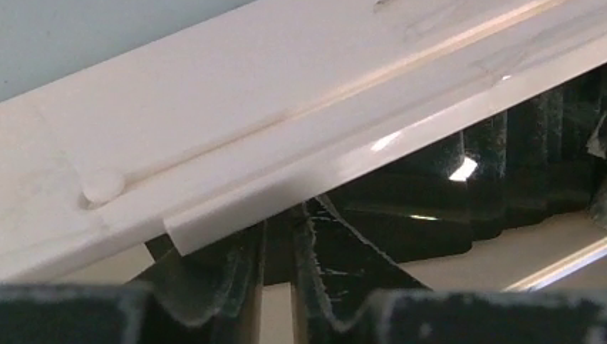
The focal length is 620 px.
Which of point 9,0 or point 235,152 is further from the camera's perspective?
point 9,0

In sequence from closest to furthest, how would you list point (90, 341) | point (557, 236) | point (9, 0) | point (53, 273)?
point (90, 341) < point (53, 273) < point (9, 0) < point (557, 236)

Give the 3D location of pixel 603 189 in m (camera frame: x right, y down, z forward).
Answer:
(0.077, 0.004, 0.161)

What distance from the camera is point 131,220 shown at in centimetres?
9.1

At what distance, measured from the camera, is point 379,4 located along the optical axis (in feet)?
0.399

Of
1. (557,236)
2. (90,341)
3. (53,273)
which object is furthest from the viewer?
(557,236)

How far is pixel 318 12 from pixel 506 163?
0.221 feet

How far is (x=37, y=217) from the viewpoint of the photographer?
9.7cm

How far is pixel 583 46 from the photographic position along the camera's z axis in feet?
0.319

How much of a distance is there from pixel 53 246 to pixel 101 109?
35 millimetres

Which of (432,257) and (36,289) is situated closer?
(36,289)

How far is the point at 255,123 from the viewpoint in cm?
10.2

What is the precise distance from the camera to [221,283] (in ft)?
0.270

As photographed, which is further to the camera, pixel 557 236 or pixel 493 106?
pixel 557 236

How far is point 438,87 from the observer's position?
9.9 centimetres

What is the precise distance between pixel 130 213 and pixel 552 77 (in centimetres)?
6.9

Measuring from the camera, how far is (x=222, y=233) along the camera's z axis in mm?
92

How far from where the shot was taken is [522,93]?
98mm

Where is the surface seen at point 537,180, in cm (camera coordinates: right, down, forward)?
(6.1, 0.2, 16.4)

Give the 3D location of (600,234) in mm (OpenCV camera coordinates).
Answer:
(78, 16, 167)

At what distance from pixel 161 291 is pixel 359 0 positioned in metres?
0.074
